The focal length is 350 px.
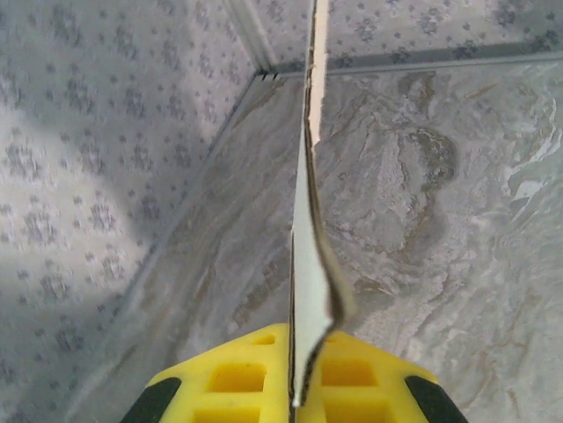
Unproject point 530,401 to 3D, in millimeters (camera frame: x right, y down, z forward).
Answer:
(219, 169, 306)

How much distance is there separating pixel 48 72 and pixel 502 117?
1.999 ft

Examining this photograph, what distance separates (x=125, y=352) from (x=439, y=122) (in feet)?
1.87

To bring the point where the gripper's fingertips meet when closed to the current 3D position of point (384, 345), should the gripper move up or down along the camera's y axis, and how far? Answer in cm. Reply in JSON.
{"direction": "down", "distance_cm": 11.0}

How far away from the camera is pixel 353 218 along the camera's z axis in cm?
47.6

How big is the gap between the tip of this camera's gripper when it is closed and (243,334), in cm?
37.5

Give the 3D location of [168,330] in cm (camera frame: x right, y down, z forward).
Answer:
(-16.6, 16.8, 48.7)

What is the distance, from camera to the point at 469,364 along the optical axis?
1.108 ft

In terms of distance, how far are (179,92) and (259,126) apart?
0.15 m

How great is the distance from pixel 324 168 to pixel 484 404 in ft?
1.17

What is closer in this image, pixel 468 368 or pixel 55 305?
pixel 468 368

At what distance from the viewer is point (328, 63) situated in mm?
751

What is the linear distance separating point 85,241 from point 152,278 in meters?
0.11

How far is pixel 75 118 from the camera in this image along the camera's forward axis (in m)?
0.47

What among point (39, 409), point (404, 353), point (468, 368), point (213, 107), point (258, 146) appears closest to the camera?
point (468, 368)

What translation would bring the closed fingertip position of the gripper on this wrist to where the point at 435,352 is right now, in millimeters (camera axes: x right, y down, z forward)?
(153, 110, 261)

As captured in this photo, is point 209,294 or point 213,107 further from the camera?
point 213,107

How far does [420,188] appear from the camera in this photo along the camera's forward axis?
0.46 meters

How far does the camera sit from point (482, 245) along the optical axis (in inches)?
15.51

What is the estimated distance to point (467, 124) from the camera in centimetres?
49.2

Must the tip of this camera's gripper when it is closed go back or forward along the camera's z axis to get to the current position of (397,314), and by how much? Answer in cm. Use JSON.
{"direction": "forward", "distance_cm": 29.5}

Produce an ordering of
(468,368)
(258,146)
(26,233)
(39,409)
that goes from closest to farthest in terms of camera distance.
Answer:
(468,368)
(26,233)
(39,409)
(258,146)

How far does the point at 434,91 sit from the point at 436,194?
0.659 feet

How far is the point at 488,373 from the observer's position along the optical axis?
32.8 centimetres

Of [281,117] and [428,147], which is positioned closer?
[428,147]

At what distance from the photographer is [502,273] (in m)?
0.37

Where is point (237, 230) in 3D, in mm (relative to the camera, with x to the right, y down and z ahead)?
(-76, 29, 543)
